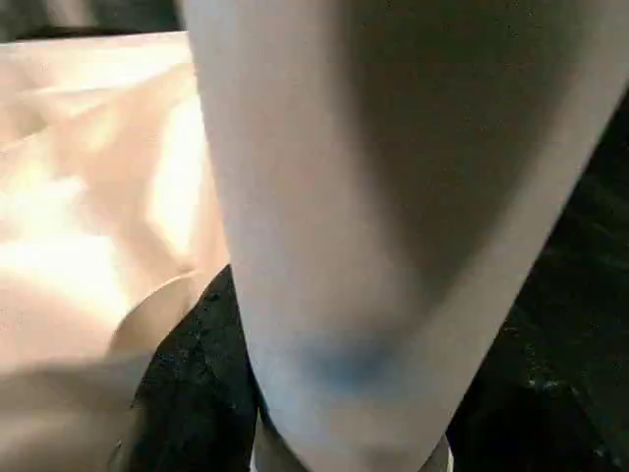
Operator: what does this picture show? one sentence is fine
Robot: a blurry close-up of a large pale object that narrows toward the bottom, with black gripper-like parts on either side and a shiny, creased tan material on the left.
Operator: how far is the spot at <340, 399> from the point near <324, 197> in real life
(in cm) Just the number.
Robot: 3.9
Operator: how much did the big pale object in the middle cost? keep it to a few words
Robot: can't tell from the photo
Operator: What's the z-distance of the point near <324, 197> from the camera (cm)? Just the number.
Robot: 4.7
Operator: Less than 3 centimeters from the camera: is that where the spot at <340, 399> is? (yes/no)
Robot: No
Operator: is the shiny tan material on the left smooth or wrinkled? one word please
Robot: wrinkled
